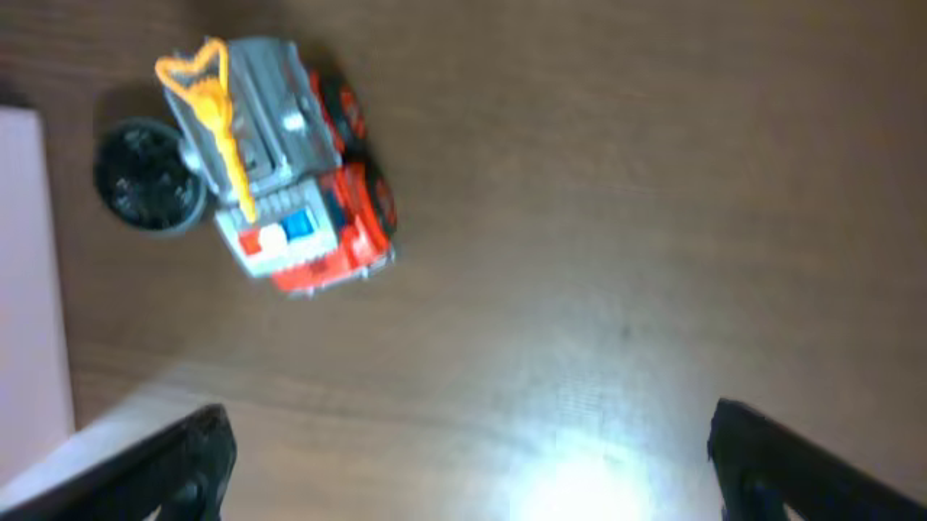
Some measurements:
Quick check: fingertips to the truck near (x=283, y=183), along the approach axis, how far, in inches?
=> 3.6 in or so.
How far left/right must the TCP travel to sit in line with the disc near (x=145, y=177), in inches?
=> 5.7 in left, roughly.
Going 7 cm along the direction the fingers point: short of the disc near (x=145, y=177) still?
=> Yes
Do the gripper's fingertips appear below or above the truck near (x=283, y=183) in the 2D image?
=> The gripper's fingertips appear below the truck near (x=283, y=183) in the 2D image.
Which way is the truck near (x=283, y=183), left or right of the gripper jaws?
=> Going by the photo, left.
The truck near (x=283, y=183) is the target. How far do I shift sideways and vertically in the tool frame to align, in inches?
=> It's 2.5 in left and 1.0 in up.
